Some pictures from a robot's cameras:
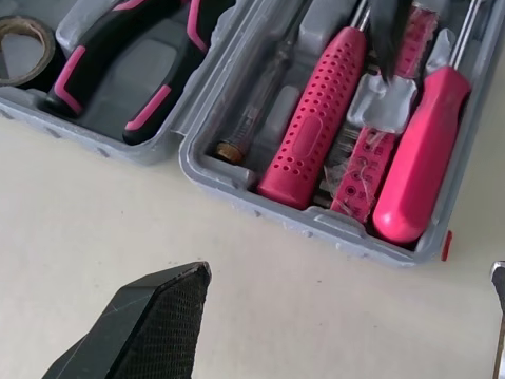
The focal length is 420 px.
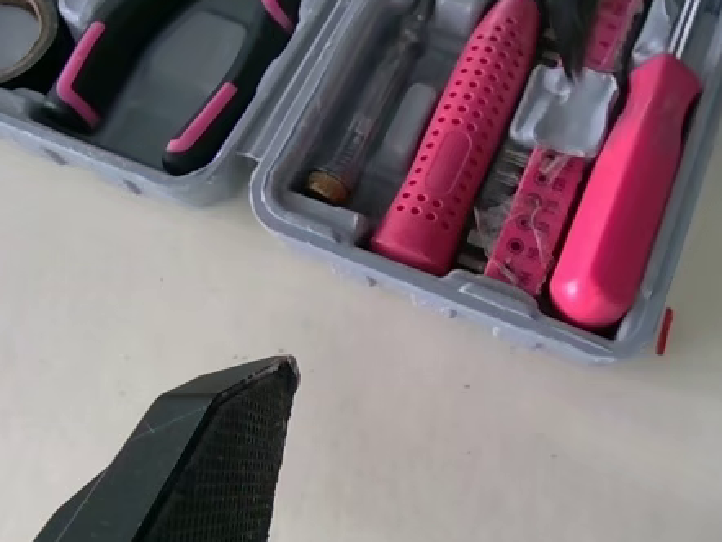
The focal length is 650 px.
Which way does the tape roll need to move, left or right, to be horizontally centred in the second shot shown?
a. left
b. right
b
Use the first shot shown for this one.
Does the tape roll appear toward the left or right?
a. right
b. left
b
